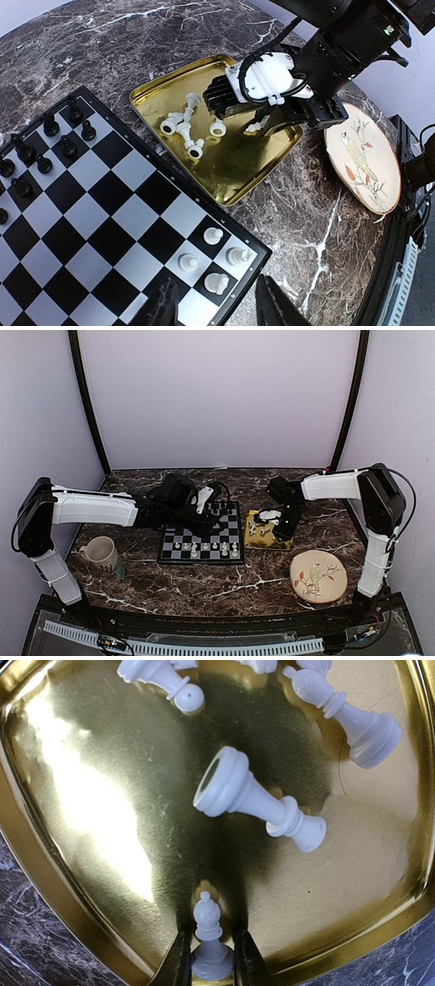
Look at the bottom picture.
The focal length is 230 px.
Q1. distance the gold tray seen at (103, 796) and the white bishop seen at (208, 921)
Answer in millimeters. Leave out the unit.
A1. 57

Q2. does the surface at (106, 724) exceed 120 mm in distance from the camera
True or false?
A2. False.

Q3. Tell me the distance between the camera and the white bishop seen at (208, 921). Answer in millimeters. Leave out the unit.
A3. 79

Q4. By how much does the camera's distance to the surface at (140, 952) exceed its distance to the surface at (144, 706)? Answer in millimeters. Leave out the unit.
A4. 38

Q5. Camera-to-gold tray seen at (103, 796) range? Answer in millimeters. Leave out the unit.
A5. 71

